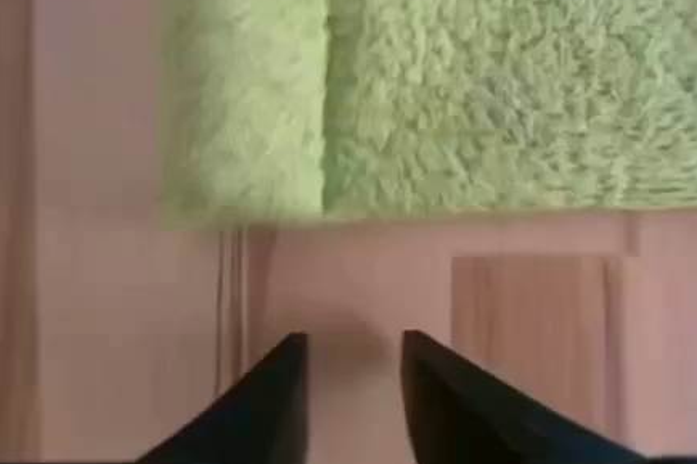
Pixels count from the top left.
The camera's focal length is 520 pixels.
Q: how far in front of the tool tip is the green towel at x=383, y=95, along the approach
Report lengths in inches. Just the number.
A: 0.9
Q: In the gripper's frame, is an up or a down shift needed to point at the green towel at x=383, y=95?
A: up
